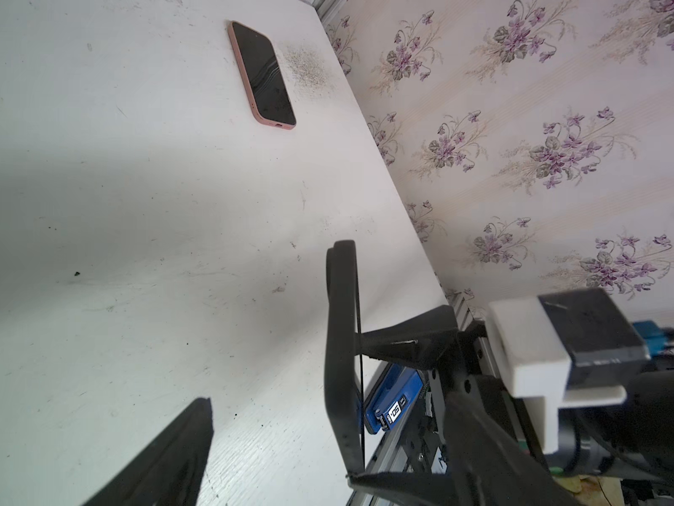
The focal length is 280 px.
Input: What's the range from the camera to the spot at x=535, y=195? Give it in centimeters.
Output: 59.0 centimeters
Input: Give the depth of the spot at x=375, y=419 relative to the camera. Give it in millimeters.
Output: 371 millimeters
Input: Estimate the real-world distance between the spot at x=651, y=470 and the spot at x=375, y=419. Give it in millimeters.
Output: 255 millimeters
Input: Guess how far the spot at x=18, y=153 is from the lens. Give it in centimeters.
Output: 20.9 centimeters
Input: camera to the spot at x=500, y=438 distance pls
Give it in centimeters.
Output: 7.3 centimeters
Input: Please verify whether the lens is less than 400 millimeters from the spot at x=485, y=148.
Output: nope
